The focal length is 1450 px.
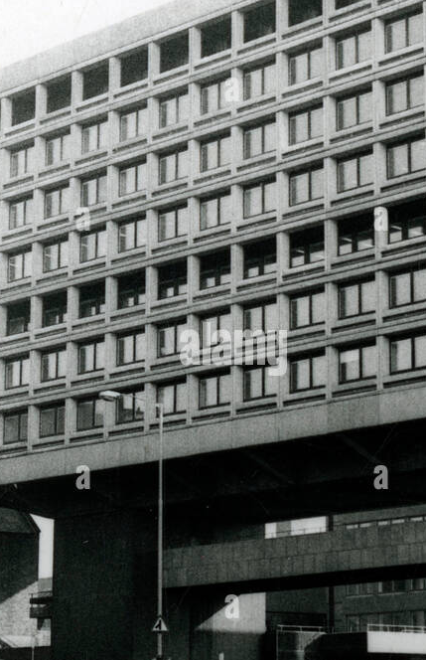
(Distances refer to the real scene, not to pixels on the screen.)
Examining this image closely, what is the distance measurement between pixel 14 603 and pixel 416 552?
29937 millimetres

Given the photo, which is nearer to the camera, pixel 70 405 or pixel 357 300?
pixel 357 300

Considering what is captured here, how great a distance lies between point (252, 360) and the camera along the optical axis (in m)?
58.0

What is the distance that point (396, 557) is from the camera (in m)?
56.6

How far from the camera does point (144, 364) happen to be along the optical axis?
2450 inches

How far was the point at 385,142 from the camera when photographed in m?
54.7

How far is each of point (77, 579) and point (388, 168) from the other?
25584mm

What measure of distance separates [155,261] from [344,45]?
12.4m

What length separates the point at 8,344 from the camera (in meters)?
68.1

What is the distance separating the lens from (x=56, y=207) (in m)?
67.4

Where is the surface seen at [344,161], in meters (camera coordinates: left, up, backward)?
(-5.09, 6.52, -56.38)

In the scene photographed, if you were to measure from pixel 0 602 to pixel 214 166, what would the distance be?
29.8 m

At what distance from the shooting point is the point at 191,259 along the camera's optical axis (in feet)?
201

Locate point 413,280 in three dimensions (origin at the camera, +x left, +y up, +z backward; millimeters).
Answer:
(-7349, 1798, -53007)

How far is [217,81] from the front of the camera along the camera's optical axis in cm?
6151

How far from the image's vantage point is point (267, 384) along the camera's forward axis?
5741cm

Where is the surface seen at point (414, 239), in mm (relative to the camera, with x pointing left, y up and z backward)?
(-7381, 3322, -53044)

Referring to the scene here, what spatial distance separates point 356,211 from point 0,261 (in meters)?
20.8

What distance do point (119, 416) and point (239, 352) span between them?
276 inches

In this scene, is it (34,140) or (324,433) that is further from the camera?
(34,140)

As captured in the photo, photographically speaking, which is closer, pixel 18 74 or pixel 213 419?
pixel 213 419
